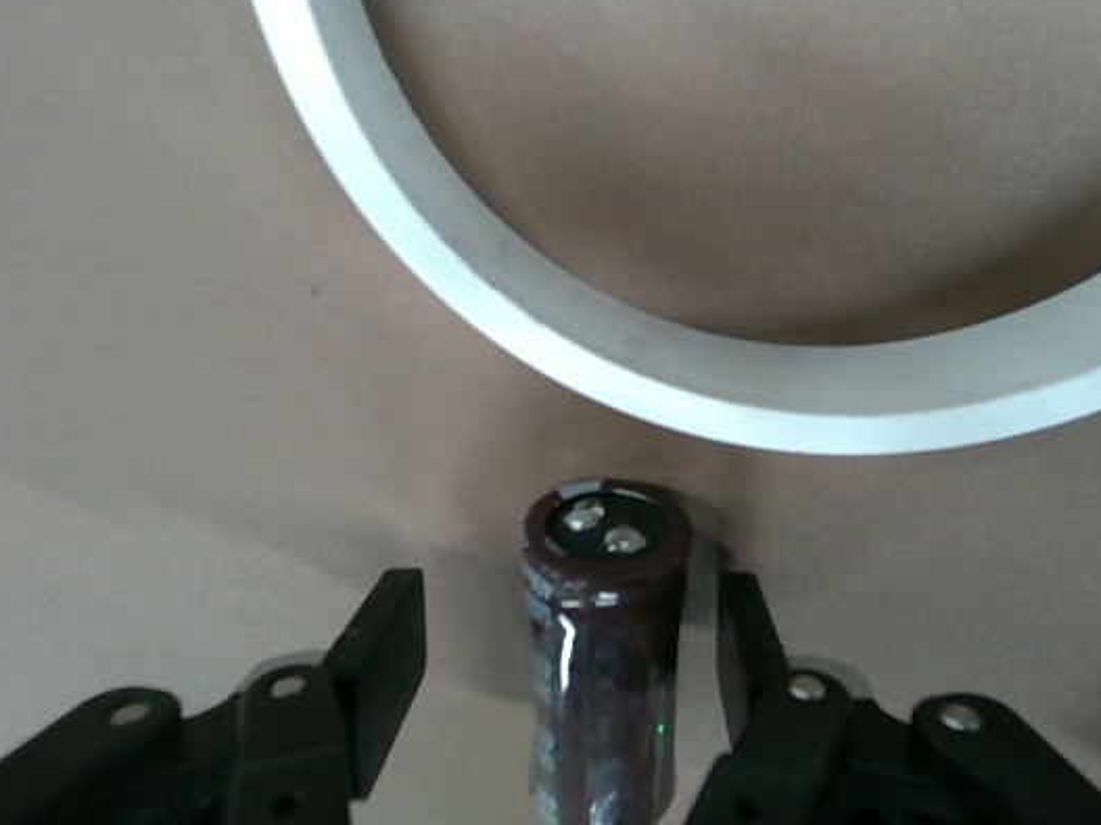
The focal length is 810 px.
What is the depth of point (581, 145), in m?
0.130
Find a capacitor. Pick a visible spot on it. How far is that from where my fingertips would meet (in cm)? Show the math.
Where the fingertips would meet: at (568, 638), depth: about 16.4 cm
Capacitor: at (604, 544), depth: about 13.7 cm
Forward = object depth - fingertip depth = 13.7 - 16.4 = -2.7 cm
Right of the fingertips: about 0.8 cm
Down from the fingertips: about -2.6 cm
Total distance = sqrt(forward^2 + right^2 + down^2) = sqrt((-2.7)^2 + 0.8^2 + (-2.6)^2) = 3.8 cm
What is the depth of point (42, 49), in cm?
13.4
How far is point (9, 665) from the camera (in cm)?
18.9
